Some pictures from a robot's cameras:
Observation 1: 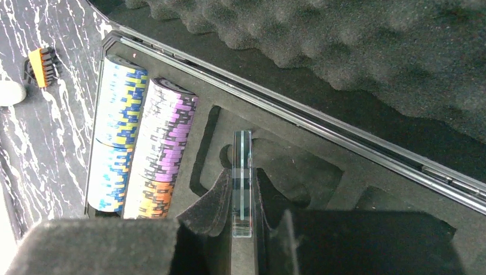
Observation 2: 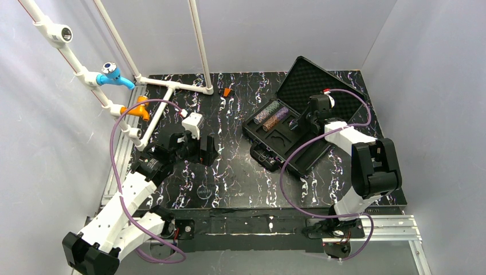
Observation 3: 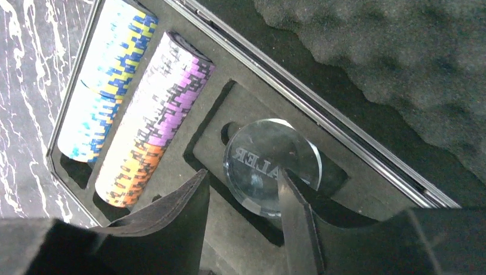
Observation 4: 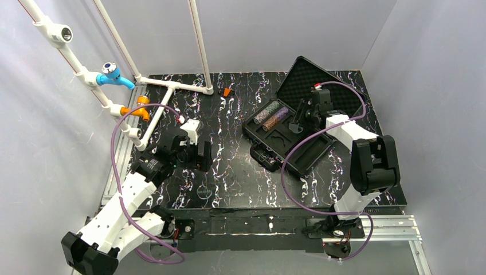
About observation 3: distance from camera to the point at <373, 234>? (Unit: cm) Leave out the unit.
4.2
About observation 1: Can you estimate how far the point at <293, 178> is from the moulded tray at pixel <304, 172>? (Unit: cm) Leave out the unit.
1.6
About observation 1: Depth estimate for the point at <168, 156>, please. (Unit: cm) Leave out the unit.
18.2
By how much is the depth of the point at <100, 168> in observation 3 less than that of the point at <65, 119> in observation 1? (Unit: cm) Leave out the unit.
14.9
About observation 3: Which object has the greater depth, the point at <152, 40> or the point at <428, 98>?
point at <152, 40>
